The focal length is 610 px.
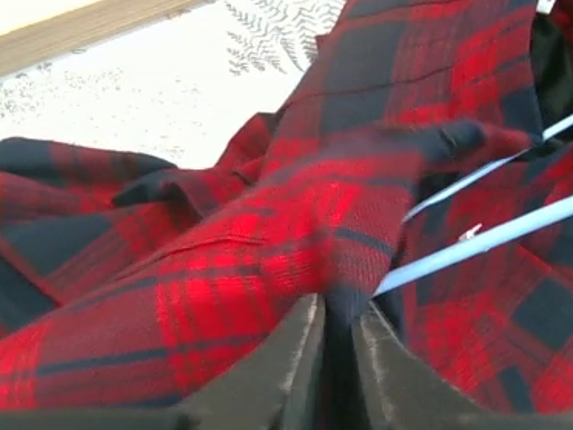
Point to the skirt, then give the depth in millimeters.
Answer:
(262, 247), 163 millimeters

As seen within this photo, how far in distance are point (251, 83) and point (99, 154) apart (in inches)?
4.65

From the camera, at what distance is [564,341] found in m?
0.41

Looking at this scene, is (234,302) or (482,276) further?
(482,276)

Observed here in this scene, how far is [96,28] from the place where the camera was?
36.3 centimetres

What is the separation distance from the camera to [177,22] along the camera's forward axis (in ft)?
1.30

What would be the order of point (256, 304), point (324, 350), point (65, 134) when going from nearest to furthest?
point (324, 350) → point (256, 304) → point (65, 134)

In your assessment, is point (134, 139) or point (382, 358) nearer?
point (382, 358)

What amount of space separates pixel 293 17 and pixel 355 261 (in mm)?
329

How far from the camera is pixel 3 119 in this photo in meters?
0.35

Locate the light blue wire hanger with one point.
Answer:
(539,219)

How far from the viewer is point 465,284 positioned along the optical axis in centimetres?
36.4

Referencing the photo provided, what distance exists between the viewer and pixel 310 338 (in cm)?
11.3

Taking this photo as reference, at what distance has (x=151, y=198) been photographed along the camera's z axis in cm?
31.7

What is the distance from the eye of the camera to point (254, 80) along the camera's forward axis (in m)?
0.41

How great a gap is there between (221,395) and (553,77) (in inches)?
13.98

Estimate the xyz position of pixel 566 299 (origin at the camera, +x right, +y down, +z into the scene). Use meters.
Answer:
(0.199, 0.060, 0.412)

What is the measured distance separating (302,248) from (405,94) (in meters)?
0.15

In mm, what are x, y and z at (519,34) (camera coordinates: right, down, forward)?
(97, -75, 244)
